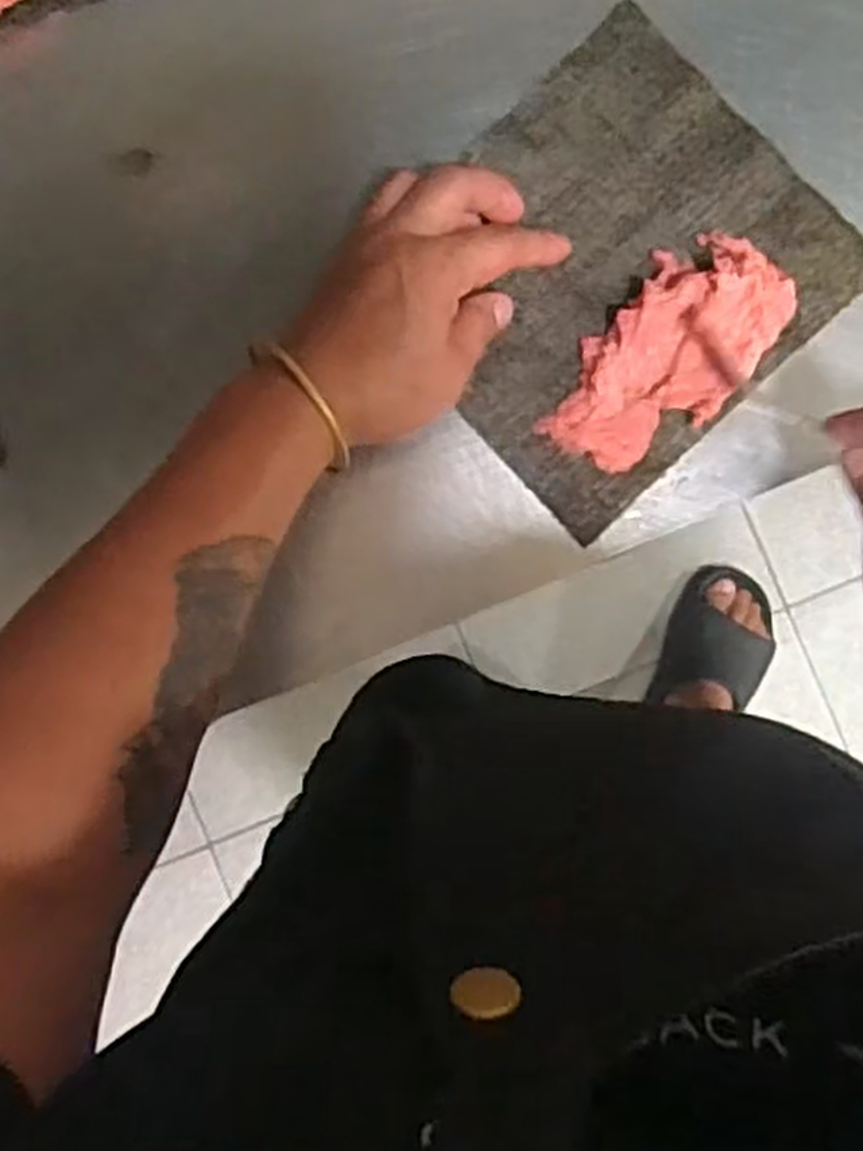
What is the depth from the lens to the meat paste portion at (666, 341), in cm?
49.3
